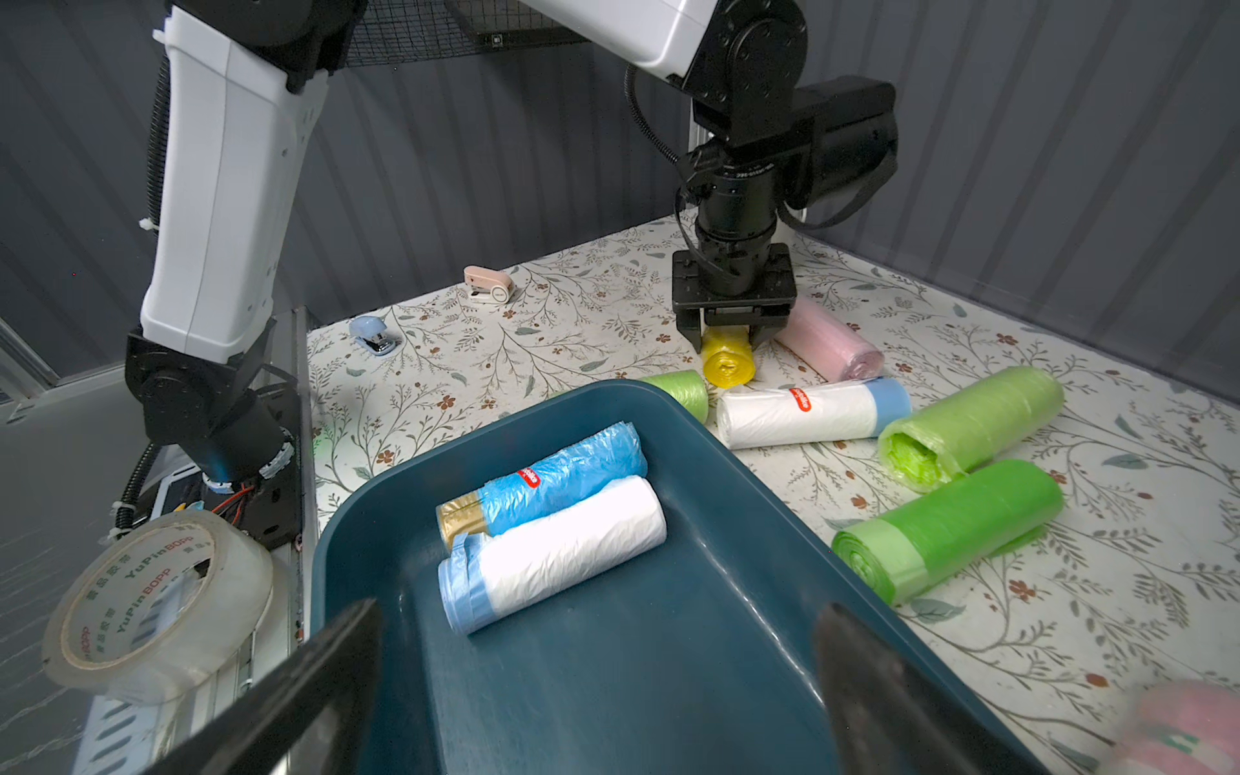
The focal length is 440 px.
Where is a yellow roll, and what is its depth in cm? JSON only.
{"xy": [729, 354], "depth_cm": 41.1}
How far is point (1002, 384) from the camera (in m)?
0.34
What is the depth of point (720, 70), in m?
0.24
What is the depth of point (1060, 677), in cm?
24.2
